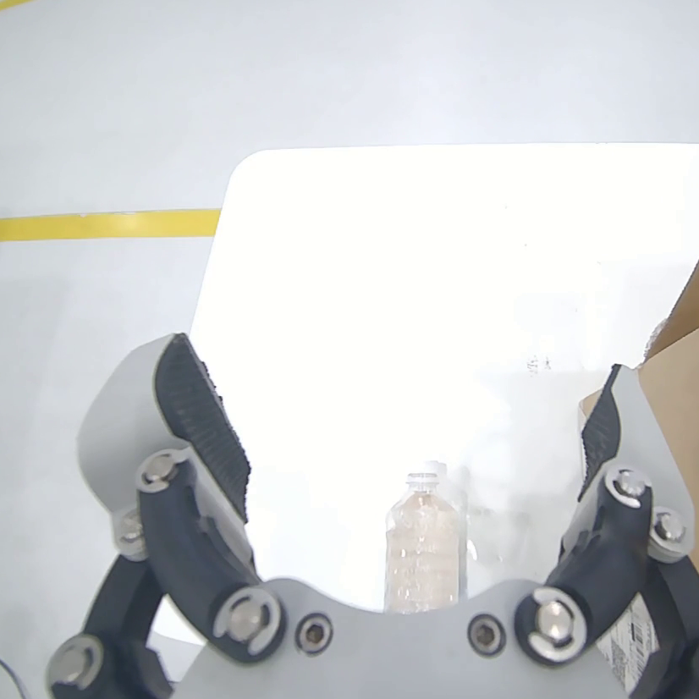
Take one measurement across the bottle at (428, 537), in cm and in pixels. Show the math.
Physical span: about 7.4 cm
Edges: (386, 537), (465, 537)
Apparent span = 465 - 386 = 79 px
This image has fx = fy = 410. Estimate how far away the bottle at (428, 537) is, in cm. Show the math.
Distance = focal length * physical span / apparent span = 410 * 7.4 / 79 = 38.4 cm
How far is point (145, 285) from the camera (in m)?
1.247
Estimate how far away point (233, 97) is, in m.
1.398
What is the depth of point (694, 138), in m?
1.126
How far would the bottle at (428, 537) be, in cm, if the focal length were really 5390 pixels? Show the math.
Distance = focal length * physical span / apparent span = 5390 * 7.4 / 79 = 504.9 cm
